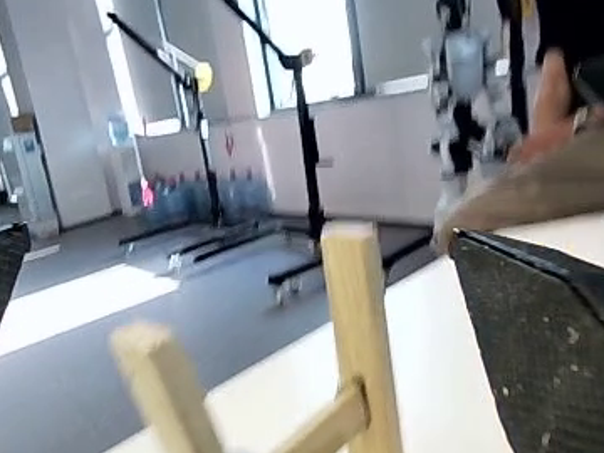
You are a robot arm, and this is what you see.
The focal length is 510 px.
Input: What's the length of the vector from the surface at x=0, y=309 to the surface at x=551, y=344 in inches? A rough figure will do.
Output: 3 in
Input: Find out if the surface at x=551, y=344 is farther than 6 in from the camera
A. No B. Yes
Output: A
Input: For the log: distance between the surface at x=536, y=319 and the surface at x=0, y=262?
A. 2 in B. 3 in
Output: B
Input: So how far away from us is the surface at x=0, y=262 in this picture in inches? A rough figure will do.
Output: 3 in
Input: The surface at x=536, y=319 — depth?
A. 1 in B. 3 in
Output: B
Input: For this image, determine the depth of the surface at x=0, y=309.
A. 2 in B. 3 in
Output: B
